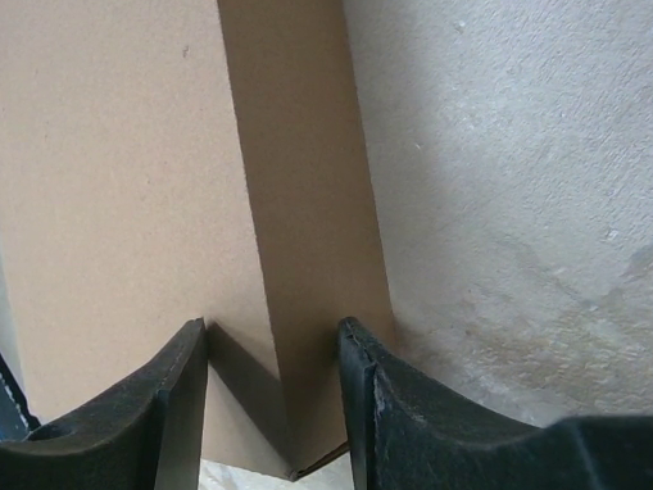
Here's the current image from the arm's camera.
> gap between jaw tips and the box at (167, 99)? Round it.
3 inches.
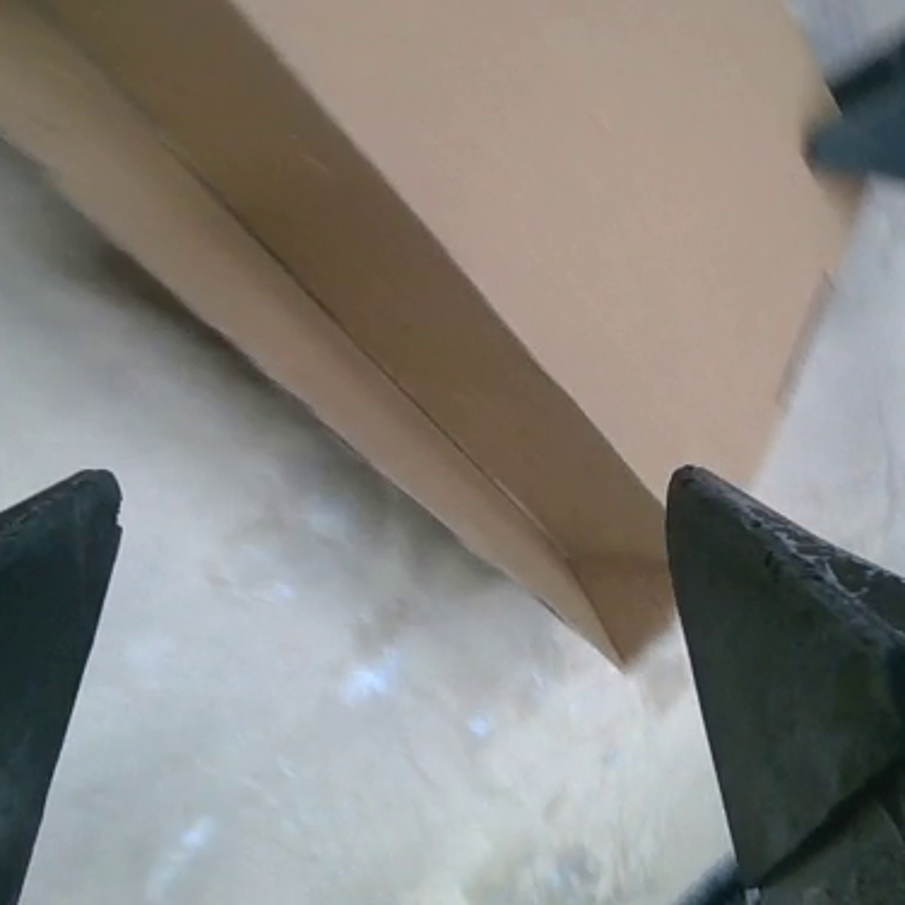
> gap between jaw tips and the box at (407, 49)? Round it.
5 inches.
